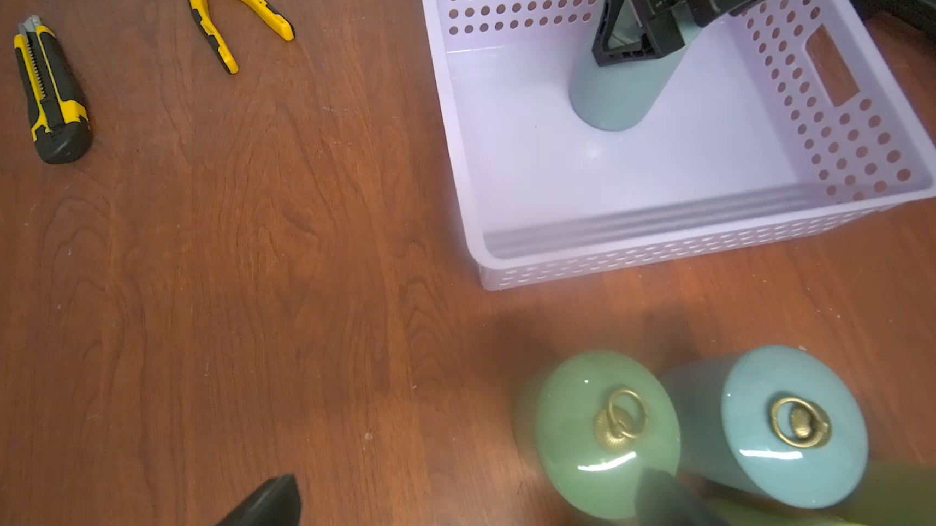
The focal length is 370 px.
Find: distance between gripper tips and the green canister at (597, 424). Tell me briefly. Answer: That's about 11.2 centimetres.
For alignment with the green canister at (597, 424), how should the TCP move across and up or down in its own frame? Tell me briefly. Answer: You'd move 6.3 centimetres right and 5.9 centimetres down.
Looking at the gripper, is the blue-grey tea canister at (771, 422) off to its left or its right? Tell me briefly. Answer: It's right for the blue-grey tea canister at (771, 422).
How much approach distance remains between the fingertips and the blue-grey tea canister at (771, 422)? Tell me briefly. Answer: Around 7.6 centimetres to go.
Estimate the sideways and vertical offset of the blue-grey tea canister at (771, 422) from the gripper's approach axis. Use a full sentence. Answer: It's 15.7 centimetres right and 6.3 centimetres down in the gripper's frame.
